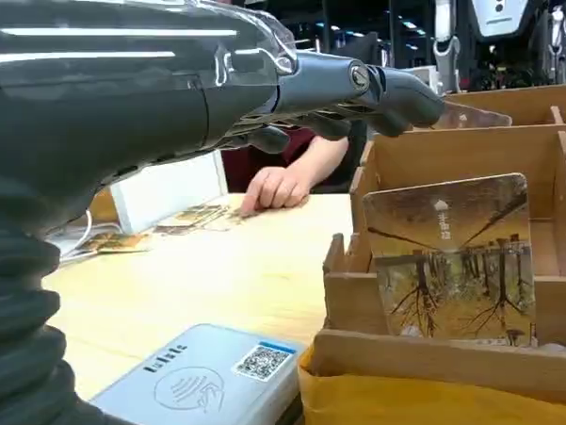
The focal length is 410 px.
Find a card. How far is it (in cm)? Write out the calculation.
Position in the image: (448, 230)
Edges: (378, 277), (530, 258)
Size in the image = sqrt((530 - 378)^2 + (277 - 258)^2) = 153 px
Physical size: about 5.1 cm
Distance = focal length * physical size / size in the image = 410 * 5.1 / 153 = 13.7 cm
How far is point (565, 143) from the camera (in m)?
0.190
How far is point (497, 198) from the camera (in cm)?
12.7
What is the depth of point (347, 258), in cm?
17.6
